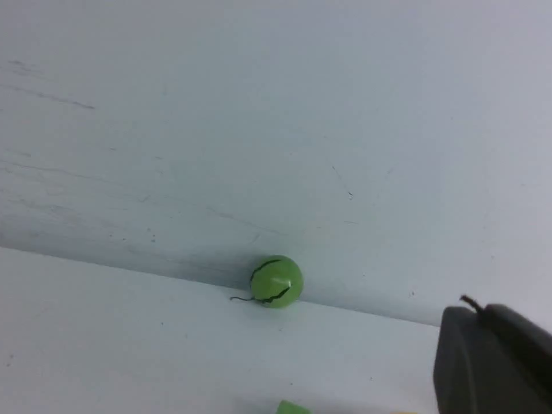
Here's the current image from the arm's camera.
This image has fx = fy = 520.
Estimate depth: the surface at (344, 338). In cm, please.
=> Maybe 73 centimeters.
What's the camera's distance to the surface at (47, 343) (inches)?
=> Around 24 inches.
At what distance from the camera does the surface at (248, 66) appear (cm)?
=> 58 centimeters.
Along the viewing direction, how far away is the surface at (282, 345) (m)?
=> 0.69 meters, roughly.
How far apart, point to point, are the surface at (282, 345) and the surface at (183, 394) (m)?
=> Roughly 0.16 meters.
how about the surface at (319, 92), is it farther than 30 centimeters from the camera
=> Yes.
